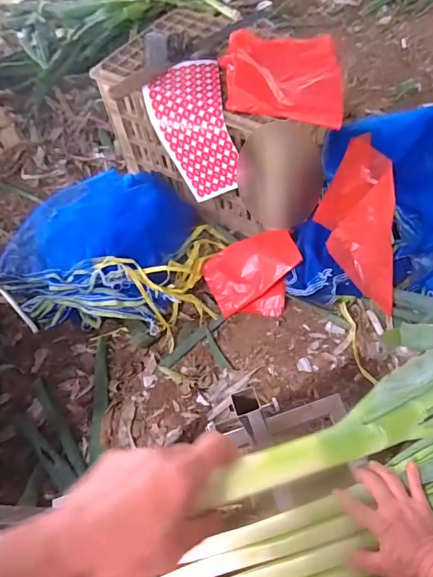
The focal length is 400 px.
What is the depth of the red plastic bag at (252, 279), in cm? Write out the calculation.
Endpoints: (205, 263), (300, 263)
Real size ≈ 21.9 cm
Size in pixels = 300 - 205 = 95 px
Distance from the camera = focal length × real size / size in pixels = 400 × 21.9 / 95 = 92.2 cm
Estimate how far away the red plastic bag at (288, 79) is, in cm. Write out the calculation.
Endpoints: (225, 79), (343, 79)
Real size ≈ 24.2 cm
Size in pixels = 343 - 225 = 118 px
Distance from the camera = focal length × real size / size in pixels = 400 × 24.2 / 118 = 82.0 cm
